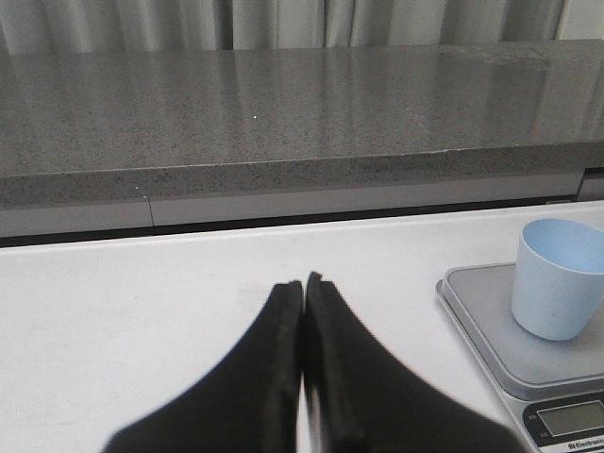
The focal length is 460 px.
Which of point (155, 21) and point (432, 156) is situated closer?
point (432, 156)

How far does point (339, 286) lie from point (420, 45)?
0.833 meters

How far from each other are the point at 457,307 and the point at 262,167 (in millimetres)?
269

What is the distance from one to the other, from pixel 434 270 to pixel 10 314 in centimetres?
44.8

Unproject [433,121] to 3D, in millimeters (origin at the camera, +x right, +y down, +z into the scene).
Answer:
(190, -123, 675)

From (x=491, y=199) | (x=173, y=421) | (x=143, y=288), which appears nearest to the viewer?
(x=173, y=421)

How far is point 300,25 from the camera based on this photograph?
108.8 centimetres

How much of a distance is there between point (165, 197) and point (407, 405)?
20.88 inches

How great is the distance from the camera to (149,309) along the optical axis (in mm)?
474

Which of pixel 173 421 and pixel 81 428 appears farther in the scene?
pixel 81 428

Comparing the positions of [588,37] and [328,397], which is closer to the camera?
[328,397]

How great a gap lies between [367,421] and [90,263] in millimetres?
541

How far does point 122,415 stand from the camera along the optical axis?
1.216 feet

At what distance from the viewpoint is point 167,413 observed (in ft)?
0.211

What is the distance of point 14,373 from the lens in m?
0.405

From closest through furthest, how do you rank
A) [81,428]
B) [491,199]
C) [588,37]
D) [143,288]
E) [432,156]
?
1. [81,428]
2. [143,288]
3. [432,156]
4. [491,199]
5. [588,37]

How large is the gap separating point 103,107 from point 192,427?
0.752 m

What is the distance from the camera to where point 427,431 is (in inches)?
2.36

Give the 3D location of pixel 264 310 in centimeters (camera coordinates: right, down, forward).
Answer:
(-0.9, 2.4, 10.4)

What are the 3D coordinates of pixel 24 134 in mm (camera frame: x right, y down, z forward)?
(-374, -95, 626)

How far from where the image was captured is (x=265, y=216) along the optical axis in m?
0.602

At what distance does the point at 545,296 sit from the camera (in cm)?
36.7

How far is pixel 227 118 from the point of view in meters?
0.686
